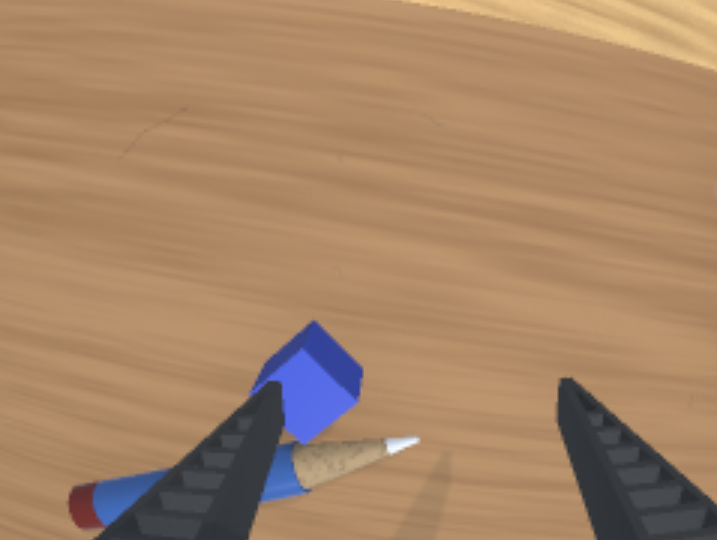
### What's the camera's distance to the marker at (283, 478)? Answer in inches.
8.0 in

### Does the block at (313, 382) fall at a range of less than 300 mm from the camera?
Yes

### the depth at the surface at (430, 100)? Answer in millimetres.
184 mm

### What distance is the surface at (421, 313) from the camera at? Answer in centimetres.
20.3 cm

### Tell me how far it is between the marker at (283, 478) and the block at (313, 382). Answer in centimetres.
4.1 cm

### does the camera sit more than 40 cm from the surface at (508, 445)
No

